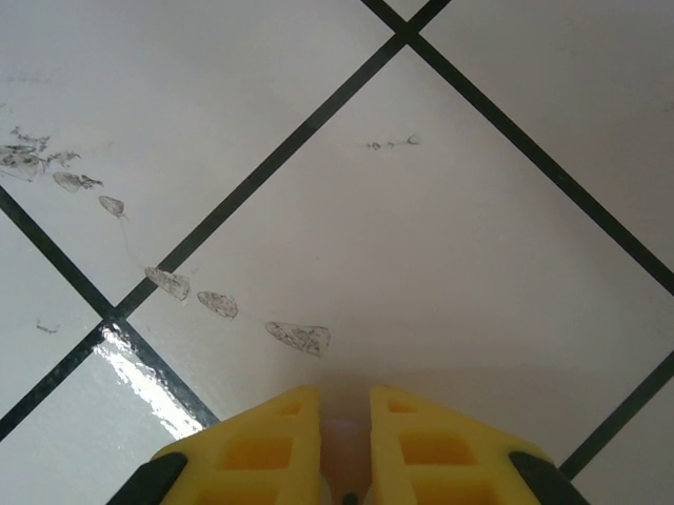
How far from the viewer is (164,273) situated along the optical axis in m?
0.100

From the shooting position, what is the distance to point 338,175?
0.330 ft

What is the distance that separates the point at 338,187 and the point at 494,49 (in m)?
0.051

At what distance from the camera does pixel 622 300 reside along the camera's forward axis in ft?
0.317

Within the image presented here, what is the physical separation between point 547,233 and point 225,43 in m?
0.091

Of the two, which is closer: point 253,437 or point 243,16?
point 253,437

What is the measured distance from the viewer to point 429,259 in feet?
0.324

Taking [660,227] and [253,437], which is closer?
[253,437]

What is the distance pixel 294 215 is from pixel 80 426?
7.2 centimetres

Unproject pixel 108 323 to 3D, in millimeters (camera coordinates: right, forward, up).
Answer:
(-55, 100, -16)

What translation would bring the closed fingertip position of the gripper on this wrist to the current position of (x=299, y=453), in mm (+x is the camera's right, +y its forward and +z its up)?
(-8, -30, 4)

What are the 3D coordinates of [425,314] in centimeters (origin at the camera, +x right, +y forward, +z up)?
(2.1, 9.8, -1.3)

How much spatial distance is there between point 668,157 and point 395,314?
75mm

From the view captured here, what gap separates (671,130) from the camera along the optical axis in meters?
0.099

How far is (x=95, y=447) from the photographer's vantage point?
0.323ft

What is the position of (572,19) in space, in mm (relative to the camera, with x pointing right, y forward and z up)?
(58, 101, 58)

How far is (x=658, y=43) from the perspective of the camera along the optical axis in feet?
0.329

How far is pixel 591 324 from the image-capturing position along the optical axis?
97 mm

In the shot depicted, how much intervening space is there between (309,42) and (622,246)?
9.0 centimetres

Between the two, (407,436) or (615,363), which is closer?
(407,436)

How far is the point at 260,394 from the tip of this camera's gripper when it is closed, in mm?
21

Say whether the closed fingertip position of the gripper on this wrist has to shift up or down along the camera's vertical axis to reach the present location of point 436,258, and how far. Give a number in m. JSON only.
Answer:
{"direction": "up", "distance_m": 0.034}

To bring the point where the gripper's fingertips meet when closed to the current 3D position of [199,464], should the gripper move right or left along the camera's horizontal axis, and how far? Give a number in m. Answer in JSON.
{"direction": "left", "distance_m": 0.022}

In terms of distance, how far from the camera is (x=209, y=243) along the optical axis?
101mm
